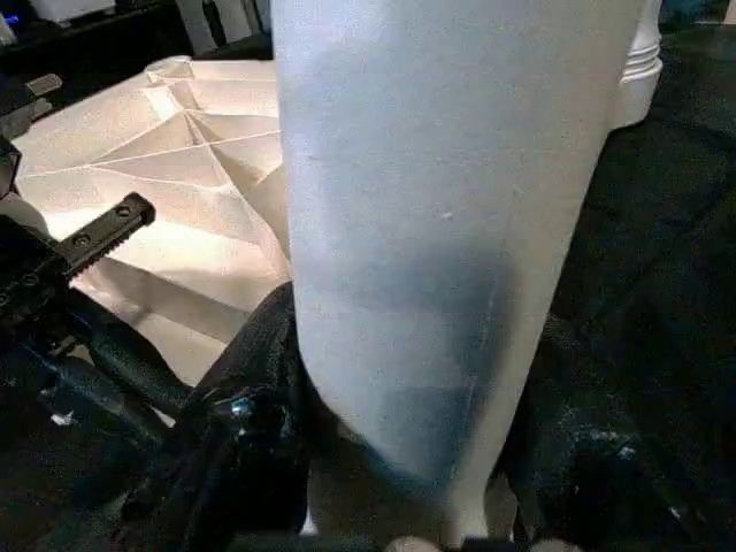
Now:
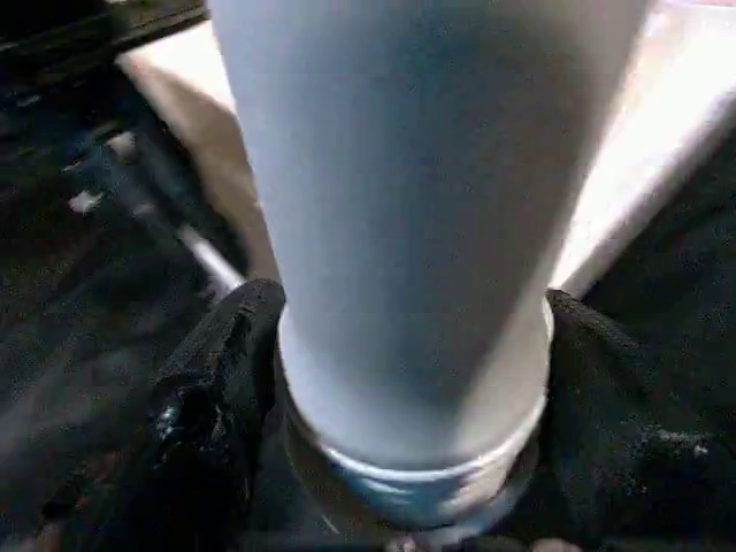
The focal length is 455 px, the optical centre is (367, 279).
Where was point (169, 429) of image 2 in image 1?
on the gripper
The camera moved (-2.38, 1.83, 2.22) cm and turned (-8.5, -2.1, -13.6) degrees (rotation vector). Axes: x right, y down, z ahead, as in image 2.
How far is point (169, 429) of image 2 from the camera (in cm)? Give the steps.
In image 1: it moves with the camera, so can't triangulate
Depth ~ 6.4 cm
